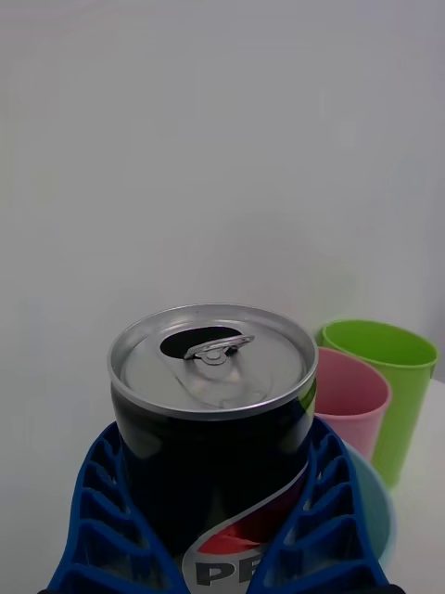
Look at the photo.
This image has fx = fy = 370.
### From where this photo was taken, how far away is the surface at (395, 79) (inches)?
About 20.8 inches from the camera.

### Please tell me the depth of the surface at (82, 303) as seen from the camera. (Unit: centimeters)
Looks like 31.5 centimeters.

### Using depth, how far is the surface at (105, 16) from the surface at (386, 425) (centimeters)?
Just about 55.3 centimeters.

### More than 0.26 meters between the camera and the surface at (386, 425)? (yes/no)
yes

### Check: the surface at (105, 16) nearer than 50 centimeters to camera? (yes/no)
yes

